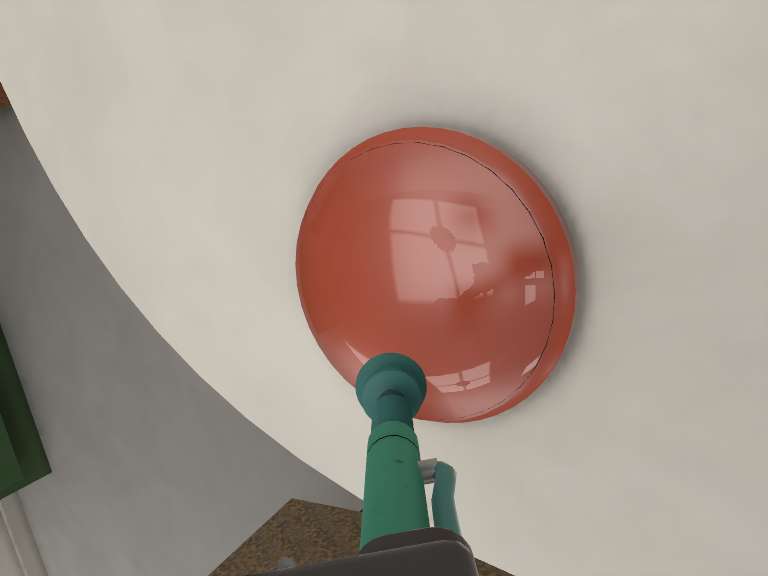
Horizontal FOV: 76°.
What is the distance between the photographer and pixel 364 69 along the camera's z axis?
30.0cm

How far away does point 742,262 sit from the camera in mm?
229

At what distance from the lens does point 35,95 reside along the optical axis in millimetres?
481

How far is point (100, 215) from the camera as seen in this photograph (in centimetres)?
47.7

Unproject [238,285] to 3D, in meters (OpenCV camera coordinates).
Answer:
(-0.120, -0.002, 0.404)

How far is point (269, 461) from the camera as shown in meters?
1.635

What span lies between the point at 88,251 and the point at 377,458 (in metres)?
2.054

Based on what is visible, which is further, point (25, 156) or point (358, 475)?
point (25, 156)

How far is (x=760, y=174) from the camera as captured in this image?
0.217 meters

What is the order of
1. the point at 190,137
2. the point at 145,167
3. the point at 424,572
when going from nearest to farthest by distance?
the point at 424,572 < the point at 190,137 < the point at 145,167

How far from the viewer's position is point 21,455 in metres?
2.451

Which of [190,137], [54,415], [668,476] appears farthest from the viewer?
[54,415]

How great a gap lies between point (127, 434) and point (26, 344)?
0.757m

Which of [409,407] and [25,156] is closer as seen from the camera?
[409,407]

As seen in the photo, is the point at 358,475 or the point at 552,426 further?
the point at 358,475

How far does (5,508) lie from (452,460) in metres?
3.532

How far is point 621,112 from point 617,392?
0.484 ft

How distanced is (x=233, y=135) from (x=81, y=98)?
190 millimetres

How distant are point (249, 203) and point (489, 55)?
0.204 metres

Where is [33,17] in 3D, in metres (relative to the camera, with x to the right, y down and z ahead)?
(-0.321, -0.248, 0.451)

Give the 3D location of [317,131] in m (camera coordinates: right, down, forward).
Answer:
(-0.044, -0.104, 0.328)

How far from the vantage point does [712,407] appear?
25.1 cm

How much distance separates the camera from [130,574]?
2.397m
